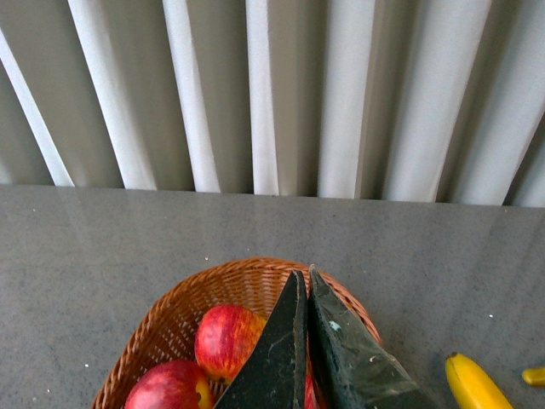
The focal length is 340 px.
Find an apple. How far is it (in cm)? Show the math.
Position in the image: (174, 383)
Endpoints: (136, 384), (208, 384)
Apparent size = 208 - 136 = 72 px
Physical size ~ 5.7 cm
Depth = focal length * physical size / apparent size = 340 * 5.7 / 72 = 26.9 cm
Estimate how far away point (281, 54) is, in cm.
49.9
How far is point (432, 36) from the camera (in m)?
0.477
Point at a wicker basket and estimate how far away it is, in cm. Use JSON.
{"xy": [250, 283], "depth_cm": 40.3}
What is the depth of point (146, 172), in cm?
65.9
